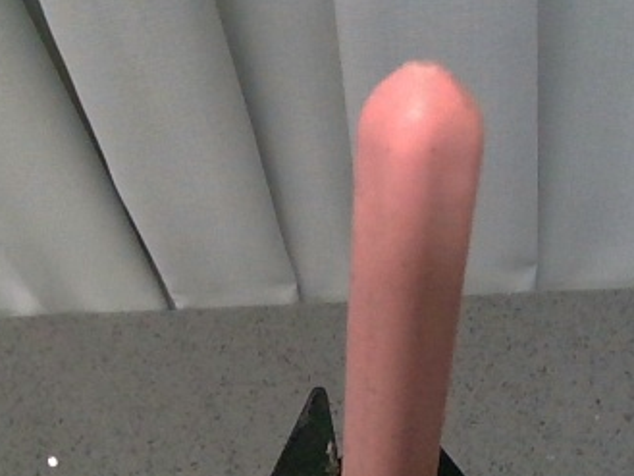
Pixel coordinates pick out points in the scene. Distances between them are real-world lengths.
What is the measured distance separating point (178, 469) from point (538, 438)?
18.9cm

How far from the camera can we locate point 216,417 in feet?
1.414

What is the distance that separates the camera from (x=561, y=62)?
1.230 ft

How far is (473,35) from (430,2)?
0.088ft

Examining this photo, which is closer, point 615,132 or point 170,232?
point 615,132

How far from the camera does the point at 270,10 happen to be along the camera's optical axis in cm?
35.9

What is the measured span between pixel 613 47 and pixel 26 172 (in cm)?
30.7

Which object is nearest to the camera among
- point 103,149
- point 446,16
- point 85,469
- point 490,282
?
point 446,16

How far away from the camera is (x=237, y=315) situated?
483 mm

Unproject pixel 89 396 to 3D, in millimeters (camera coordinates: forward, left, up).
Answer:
(456, 138, -96)

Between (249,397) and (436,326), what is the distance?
38.8cm

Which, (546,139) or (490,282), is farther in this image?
(490,282)

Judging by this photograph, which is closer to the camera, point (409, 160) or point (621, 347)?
point (409, 160)

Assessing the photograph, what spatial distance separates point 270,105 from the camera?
39.8cm

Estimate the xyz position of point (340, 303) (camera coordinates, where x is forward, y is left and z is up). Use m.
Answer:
(0.478, -0.014, -0.041)

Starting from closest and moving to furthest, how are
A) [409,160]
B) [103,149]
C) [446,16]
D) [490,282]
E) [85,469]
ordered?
1. [409,160]
2. [446,16]
3. [103,149]
4. [85,469]
5. [490,282]

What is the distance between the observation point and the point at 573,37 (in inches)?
14.35

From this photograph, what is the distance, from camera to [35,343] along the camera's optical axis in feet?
1.618

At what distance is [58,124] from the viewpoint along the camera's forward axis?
0.390 metres

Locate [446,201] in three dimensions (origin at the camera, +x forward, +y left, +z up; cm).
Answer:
(5.7, -0.9, 0.3)

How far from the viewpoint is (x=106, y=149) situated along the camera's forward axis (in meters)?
0.385

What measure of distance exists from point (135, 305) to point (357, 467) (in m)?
0.444

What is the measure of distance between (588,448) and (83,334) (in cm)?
30.8
